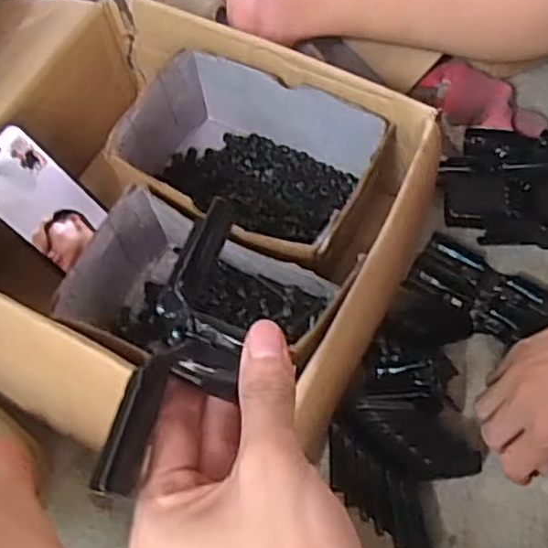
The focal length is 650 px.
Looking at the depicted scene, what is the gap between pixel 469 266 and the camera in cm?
59.5

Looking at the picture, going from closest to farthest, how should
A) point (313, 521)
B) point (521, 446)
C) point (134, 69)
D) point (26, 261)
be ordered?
point (313, 521), point (521, 446), point (26, 261), point (134, 69)

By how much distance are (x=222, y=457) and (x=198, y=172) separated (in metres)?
0.391

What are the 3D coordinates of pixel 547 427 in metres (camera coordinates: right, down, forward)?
(0.181, 0.100, 0.448)

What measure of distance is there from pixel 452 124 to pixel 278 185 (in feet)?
0.631

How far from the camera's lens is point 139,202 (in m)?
0.532

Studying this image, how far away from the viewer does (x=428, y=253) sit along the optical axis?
0.598 meters

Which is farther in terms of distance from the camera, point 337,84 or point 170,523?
point 337,84

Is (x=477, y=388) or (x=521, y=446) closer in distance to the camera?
(x=521, y=446)

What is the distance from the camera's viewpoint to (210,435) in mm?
291

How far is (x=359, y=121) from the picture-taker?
21.80 inches

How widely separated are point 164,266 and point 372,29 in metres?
0.297

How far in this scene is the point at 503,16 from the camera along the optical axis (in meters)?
0.516

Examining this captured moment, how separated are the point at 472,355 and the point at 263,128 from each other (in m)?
0.288

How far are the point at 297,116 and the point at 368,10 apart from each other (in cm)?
11.9

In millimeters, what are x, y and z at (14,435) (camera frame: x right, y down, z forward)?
(-194, 118, 506)

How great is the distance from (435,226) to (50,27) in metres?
0.403

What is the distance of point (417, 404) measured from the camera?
0.516 m

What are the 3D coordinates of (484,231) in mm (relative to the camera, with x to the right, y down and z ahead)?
(195, -41, 604)

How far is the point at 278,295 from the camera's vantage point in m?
0.553

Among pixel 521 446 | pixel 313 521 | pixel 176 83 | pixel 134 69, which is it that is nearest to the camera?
pixel 313 521

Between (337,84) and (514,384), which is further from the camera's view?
(337,84)

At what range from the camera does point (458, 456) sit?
1.644ft
